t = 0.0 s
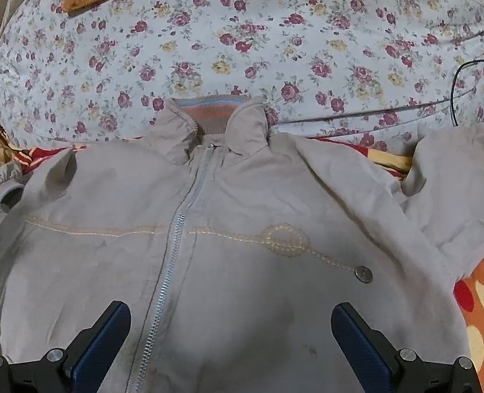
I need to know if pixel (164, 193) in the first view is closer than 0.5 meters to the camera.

yes

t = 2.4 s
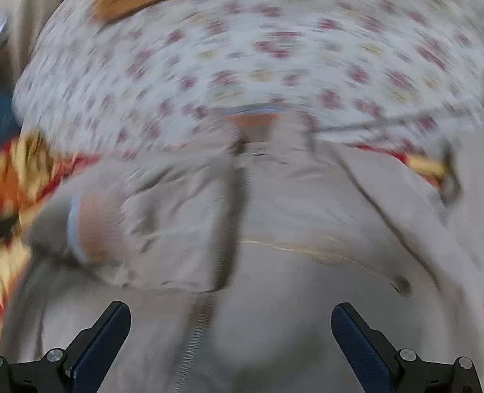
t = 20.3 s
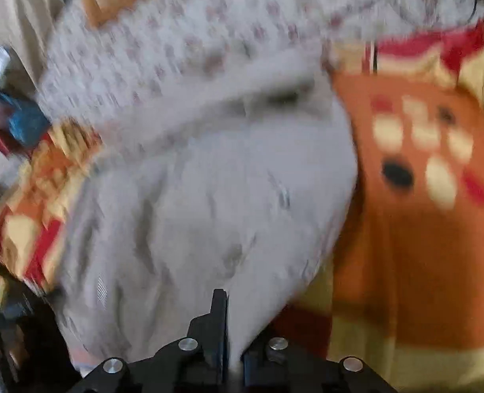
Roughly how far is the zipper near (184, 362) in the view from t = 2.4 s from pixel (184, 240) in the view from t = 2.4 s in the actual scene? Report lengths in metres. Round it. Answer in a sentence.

That's roughly 0.11 meters.

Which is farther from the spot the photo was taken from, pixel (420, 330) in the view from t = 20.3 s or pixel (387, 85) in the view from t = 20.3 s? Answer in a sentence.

Pixel (387, 85) in the view from t = 20.3 s is more distant.

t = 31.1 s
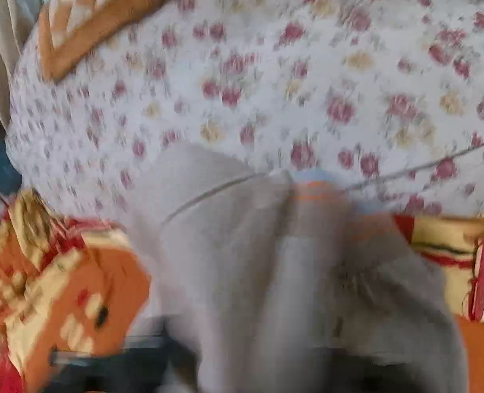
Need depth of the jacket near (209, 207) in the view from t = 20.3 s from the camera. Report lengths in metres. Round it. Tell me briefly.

0.21 meters, roughly.

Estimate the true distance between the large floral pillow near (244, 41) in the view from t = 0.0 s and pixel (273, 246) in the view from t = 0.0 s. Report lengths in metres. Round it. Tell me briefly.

About 0.30 meters apart.

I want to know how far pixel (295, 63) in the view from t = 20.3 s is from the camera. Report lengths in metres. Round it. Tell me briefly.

0.24 meters.

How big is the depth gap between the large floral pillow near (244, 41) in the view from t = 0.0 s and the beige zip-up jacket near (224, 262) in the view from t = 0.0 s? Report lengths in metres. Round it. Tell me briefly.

0.14 meters.

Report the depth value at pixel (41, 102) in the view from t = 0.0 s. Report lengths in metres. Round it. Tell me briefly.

Roughly 0.37 meters from the viewpoint.

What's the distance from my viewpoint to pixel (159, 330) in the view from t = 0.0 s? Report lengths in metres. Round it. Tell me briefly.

Looks like 0.12 meters.

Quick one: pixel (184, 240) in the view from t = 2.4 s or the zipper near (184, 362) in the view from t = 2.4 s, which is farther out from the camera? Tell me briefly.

Probably pixel (184, 240) in the view from t = 2.4 s.

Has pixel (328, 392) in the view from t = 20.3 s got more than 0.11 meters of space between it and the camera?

no

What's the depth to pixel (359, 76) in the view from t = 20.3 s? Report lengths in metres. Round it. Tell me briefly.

Roughly 0.29 meters.

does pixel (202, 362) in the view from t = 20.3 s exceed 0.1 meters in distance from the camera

no

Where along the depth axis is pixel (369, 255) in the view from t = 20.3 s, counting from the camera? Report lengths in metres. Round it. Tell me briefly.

Maybe 0.14 meters.

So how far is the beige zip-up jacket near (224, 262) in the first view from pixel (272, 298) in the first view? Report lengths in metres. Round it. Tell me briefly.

Just about 0.04 meters.

